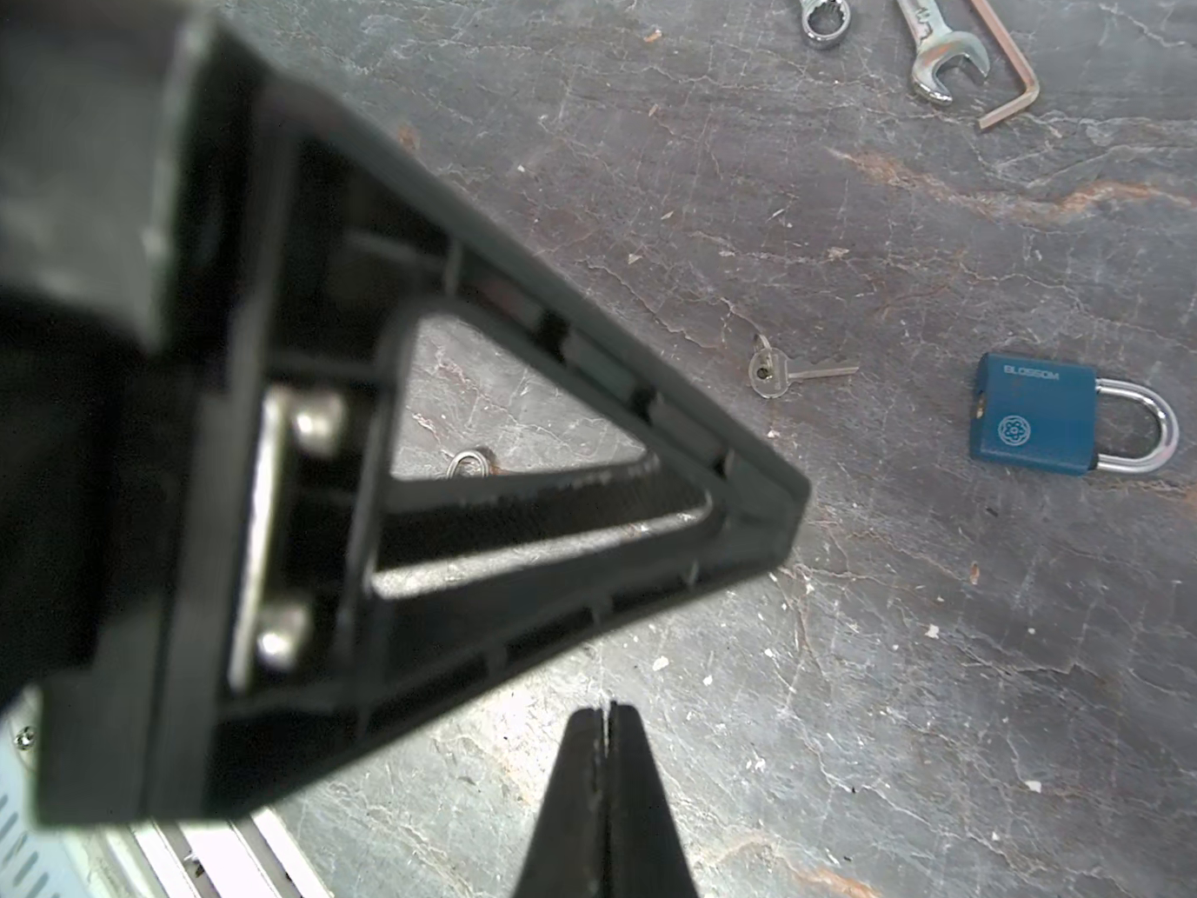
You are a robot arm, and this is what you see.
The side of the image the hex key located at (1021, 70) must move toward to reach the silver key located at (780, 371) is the left.
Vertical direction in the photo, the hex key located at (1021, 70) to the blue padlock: down.
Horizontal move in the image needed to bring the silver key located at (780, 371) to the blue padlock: right.
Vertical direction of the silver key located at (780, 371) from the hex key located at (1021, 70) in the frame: down
